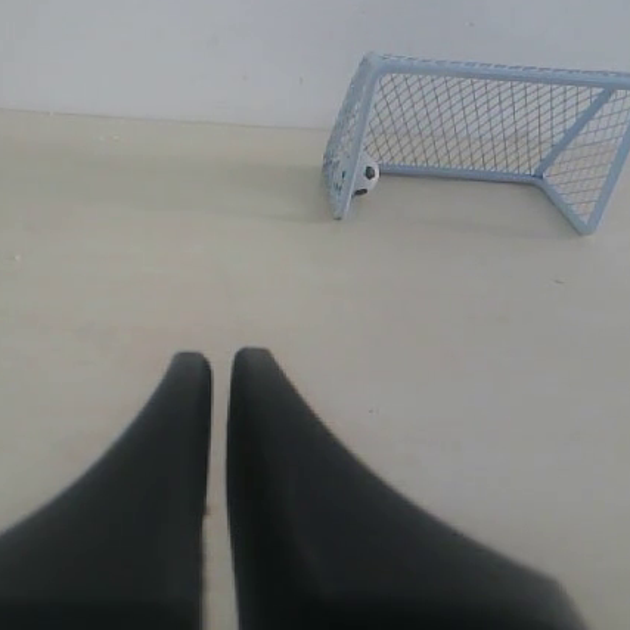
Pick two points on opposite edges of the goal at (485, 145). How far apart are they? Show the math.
Real span ≈ 21.9 cm
Edges: (333, 134), (625, 156)
Span in the image = √((625 - 333)² + (156 - 134)²) = 293 px
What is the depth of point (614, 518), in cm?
33.9
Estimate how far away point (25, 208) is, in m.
0.543
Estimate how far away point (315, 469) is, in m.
0.080
